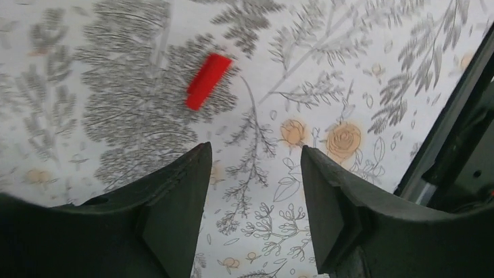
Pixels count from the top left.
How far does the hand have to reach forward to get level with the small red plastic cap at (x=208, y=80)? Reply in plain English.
It's 59 mm.
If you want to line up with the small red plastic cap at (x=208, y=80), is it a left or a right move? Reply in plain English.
Should be left.
